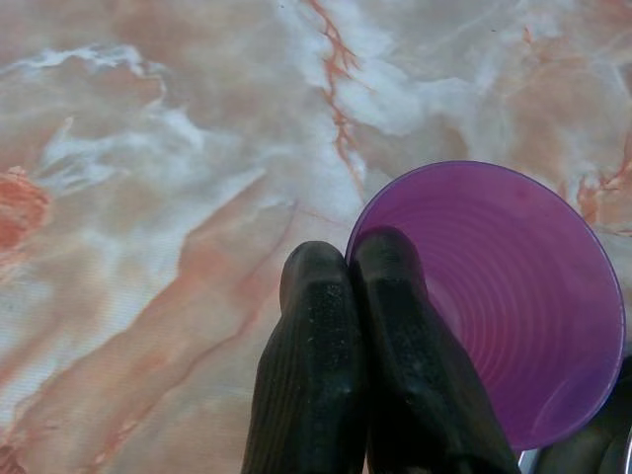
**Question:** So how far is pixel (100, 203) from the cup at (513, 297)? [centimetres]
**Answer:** Approx. 18.7 centimetres.

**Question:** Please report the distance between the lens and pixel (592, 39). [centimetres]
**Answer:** Approx. 30.1 centimetres.

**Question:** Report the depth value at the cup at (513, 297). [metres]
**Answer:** Approx. 0.137 metres.

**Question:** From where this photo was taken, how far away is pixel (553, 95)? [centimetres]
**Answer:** Approx. 26.9 centimetres.

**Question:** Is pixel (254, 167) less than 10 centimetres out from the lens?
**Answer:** No.

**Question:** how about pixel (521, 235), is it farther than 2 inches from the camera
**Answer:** Yes.

